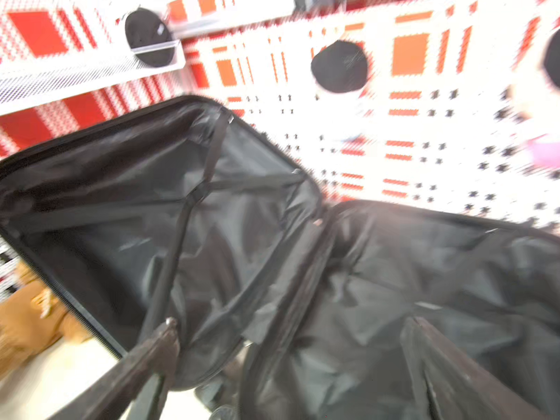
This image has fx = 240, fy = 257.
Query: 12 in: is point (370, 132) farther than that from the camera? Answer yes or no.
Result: yes
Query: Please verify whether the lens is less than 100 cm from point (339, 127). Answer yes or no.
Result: yes
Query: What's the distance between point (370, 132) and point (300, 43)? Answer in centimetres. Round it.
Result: 24 cm
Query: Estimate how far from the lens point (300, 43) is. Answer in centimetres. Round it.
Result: 51 cm
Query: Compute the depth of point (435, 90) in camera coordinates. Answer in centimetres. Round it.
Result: 44 cm
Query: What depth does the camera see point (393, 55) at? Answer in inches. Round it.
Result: 17 in
